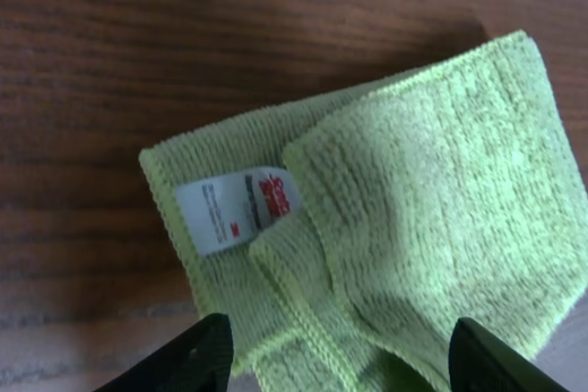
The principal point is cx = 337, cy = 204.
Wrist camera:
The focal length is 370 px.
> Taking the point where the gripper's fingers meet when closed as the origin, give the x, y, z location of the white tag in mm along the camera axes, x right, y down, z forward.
(-28, -34, 9)
